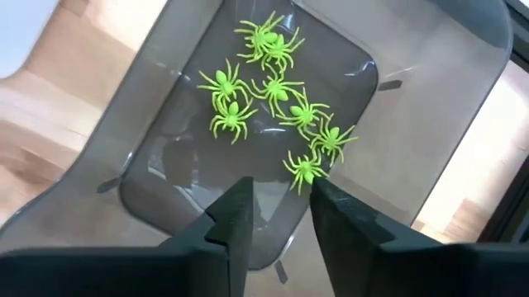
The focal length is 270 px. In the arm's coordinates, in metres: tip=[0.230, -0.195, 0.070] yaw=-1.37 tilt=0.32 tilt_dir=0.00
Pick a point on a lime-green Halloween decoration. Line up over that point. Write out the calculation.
Lime-green Halloween decoration: pixel (306, 169)
Where the gripper would land: (272, 170)
Offset right in the picture ≈ 0.024 m
Offset up in the picture ≈ 0.000 m
Picture right, in the arm's axes = (cos(yaw), sin(yaw)) = (cos(-1.37), sin(-1.37)) = (0.199, -0.980)
Picture up, in the arm's axes = (-sin(yaw), cos(yaw)) = (0.980, 0.199)
Move = offset right × picture right + offset up × picture up = 0.024 × (0.199, -0.980) + 0.000 × (0.980, 0.199) = (0.005, -0.024) m
Goal = tip + move = (0.230, -0.195) + (0.005, -0.024) = (0.235, -0.219) m
Distance to move = √(0.005² + (-0.024)²) = 0.025 m
Already lined up (within 0.02 m)? 0.025 ≥ 0.02, so no
